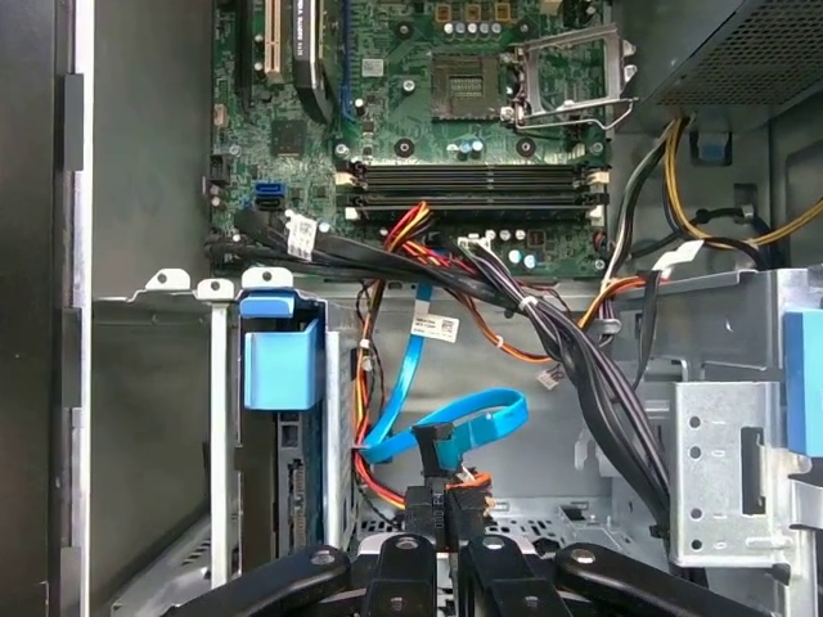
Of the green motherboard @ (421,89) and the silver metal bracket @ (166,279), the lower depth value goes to the silver metal bracket.
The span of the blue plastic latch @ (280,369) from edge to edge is 24mm.
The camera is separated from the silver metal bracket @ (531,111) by 311mm.
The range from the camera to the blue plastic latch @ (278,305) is 169mm.
